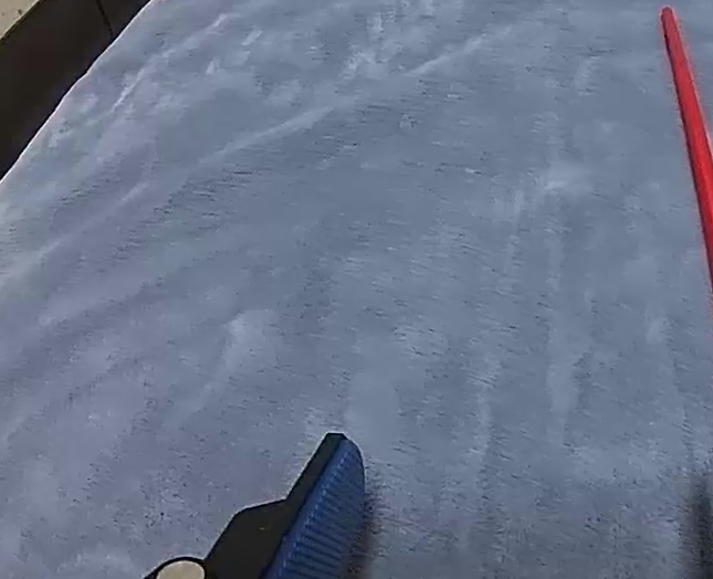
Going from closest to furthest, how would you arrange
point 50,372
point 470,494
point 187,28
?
point 470,494 < point 50,372 < point 187,28

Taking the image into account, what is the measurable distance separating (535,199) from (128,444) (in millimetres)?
131

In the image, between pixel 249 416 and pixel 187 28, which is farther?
pixel 187 28

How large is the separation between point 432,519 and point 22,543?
112 millimetres

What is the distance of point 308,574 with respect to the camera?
0.316ft

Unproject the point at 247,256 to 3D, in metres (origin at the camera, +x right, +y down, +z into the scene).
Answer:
(-0.032, -0.009, 0.197)

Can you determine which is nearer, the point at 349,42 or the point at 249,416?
the point at 249,416

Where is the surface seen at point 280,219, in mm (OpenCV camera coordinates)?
(-23, -21, 203)

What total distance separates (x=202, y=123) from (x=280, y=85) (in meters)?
0.032

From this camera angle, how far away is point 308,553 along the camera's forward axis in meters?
0.097

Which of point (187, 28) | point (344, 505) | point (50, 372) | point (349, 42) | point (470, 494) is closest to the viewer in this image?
point (344, 505)

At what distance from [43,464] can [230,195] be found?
0.329 feet

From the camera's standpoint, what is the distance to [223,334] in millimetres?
183

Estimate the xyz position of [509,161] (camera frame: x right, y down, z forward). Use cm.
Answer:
(4.5, -3.8, 19.7)

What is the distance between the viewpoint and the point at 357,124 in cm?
22.1

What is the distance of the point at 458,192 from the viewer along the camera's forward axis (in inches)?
7.64

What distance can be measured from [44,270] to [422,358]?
13.5 cm

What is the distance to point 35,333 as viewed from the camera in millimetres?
200

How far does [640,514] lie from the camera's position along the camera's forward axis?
0.431 ft

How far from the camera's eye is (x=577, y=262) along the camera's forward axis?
0.172 metres

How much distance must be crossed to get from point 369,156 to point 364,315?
0.059m

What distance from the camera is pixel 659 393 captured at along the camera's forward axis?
146 millimetres

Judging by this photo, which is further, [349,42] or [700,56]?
[349,42]
